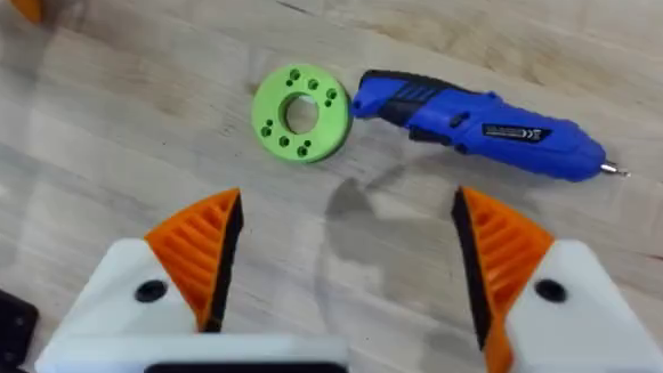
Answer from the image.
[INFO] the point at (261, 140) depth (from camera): 38.1 centimeters
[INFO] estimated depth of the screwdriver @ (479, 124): 32.3 centimeters
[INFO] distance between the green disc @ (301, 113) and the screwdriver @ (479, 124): 16.1 centimeters
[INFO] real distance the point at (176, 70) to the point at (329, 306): 27.5 centimeters
